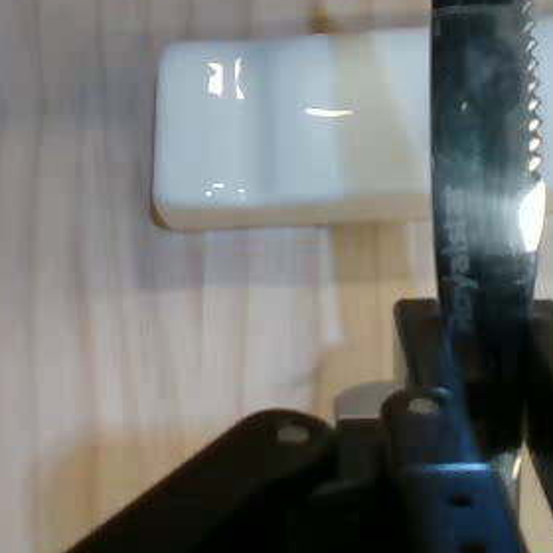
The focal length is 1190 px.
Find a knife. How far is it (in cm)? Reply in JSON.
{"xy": [486, 127], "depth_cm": 16.8}
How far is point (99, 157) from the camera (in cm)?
30.3
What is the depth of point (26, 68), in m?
0.311
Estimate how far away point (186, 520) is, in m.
0.115
